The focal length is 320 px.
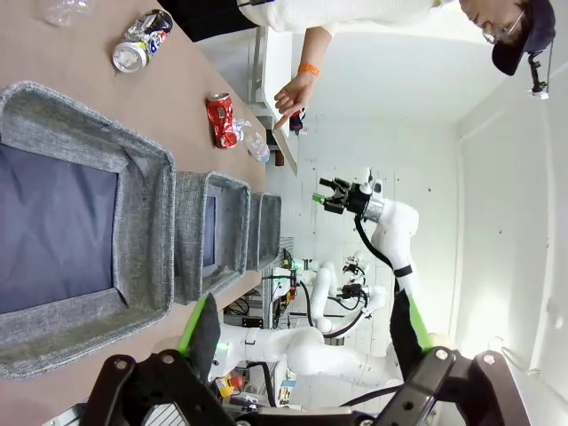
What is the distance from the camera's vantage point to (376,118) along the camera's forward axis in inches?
133.56

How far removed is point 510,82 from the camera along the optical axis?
6.442 ft

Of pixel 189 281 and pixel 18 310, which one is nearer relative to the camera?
pixel 18 310

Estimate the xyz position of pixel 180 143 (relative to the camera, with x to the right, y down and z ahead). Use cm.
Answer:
(-20.1, -14.1, 57.8)

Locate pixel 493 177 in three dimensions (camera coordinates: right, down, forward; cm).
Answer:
(185.4, -36.4, 246.6)

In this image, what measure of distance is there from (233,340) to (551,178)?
210.6 centimetres

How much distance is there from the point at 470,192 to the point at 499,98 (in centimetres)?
108.0

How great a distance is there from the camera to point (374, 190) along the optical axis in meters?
0.944

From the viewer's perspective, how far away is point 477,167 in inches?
109.63

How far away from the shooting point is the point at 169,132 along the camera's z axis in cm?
53.0

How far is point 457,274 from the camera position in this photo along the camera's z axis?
3.214 m

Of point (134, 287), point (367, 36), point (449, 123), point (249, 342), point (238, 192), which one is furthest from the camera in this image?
point (449, 123)

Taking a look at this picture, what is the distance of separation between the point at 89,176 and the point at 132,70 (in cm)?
15.7

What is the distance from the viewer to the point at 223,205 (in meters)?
0.757

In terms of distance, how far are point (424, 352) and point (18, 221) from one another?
336mm

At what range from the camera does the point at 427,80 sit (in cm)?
240.5

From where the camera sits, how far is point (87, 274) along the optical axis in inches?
13.26

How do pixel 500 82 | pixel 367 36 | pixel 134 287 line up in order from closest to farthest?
1. pixel 134 287
2. pixel 367 36
3. pixel 500 82

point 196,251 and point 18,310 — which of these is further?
point 196,251

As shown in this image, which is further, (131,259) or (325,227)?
(325,227)

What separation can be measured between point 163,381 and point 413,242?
3.525 m

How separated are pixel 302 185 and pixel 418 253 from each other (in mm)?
1486

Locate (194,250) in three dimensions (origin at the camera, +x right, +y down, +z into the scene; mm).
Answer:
(-141, 51, 480)
